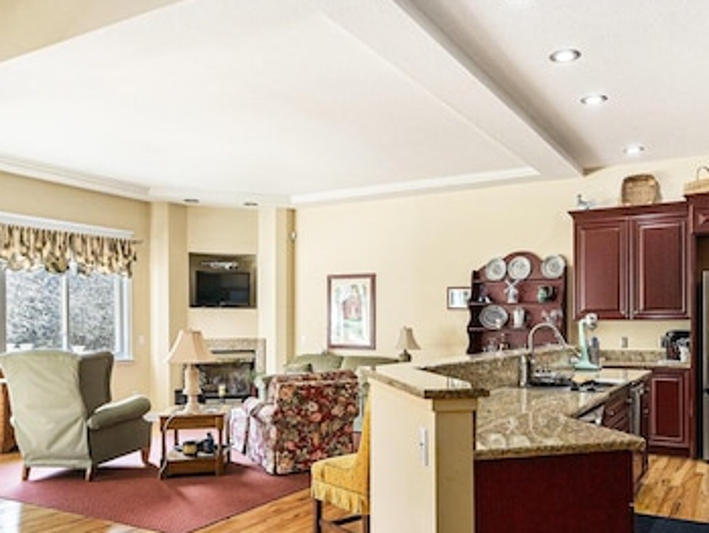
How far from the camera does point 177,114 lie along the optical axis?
5204 millimetres

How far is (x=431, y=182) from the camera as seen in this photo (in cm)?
716

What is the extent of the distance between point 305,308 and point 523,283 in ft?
10.4

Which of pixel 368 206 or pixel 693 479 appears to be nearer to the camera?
pixel 693 479

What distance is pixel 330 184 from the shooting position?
25.0ft

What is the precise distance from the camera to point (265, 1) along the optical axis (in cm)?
286

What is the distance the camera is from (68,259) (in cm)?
752

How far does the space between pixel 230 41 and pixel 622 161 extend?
412cm

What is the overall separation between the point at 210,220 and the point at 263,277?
1.04 metres

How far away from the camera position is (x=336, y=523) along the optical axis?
11.9ft

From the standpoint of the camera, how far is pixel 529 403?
9.15ft

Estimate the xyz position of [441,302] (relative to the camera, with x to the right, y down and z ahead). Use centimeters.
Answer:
(106, 44, 724)

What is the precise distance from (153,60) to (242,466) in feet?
10.7

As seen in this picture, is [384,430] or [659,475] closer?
[384,430]

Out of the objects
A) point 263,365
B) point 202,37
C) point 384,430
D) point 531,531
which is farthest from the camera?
point 263,365

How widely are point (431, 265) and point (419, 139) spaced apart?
6.91 ft

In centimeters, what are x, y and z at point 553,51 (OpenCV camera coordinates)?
(118, -125, 365)

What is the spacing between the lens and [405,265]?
7593 mm

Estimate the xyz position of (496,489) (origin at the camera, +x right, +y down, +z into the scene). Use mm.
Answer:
(431, 672, 1762)

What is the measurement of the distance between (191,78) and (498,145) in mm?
2606

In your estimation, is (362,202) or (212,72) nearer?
(212,72)

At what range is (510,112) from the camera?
4311mm

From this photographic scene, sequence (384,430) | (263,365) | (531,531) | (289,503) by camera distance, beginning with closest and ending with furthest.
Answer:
(531,531) < (384,430) < (289,503) < (263,365)
